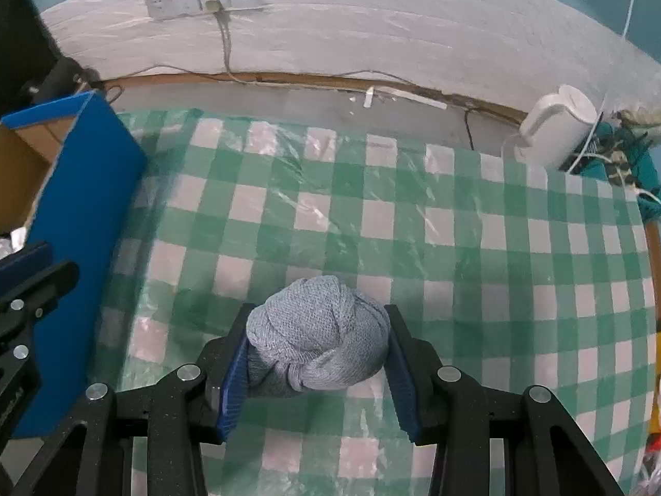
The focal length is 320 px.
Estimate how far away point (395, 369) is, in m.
0.087
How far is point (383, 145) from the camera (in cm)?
29.5
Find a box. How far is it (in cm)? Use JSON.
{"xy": [58, 168], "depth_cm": 18.4}
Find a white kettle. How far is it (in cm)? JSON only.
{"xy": [563, 117], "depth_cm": 52.1}
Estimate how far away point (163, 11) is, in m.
0.635
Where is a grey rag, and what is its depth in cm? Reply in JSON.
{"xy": [319, 333], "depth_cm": 9.0}
